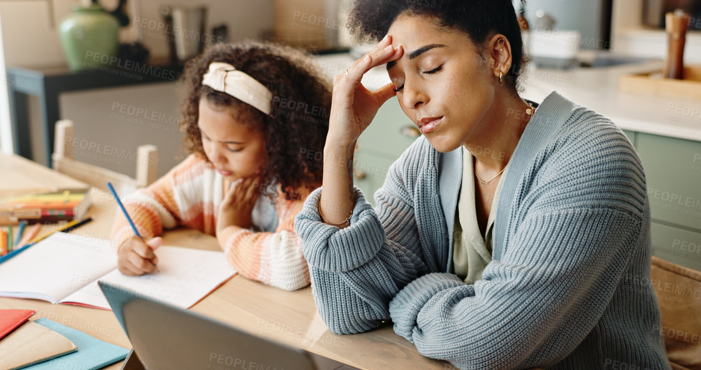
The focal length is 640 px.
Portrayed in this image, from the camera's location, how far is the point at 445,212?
111 cm

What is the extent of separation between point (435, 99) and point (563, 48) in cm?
191

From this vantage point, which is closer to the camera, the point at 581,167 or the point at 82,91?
the point at 581,167

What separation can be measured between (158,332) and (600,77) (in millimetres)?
2291

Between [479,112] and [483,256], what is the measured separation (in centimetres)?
26

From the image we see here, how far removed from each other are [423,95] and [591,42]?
8.84 ft

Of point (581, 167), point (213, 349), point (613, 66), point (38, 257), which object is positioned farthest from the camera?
point (613, 66)

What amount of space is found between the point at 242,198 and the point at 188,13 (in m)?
1.94

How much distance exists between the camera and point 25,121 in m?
2.85

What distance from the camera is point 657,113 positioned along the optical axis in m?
1.92

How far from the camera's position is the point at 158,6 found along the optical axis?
3195 mm

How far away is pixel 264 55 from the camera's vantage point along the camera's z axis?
1.45m

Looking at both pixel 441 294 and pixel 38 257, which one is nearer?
pixel 441 294

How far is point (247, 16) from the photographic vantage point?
3.57 metres

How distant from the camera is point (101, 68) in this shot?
280 cm

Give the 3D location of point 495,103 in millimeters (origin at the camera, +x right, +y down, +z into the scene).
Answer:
(225, -128, 1005)

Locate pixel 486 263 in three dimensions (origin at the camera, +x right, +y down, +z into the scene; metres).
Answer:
(0.23, 0.13, 1.08)

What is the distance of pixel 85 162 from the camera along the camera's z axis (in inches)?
123

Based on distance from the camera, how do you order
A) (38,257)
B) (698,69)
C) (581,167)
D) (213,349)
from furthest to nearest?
(698,69) > (38,257) > (581,167) > (213,349)

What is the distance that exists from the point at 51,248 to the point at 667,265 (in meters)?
1.19

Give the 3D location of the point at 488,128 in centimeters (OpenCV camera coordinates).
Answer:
(22, -9, 102)

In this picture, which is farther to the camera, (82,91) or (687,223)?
(82,91)

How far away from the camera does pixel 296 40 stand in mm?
3520
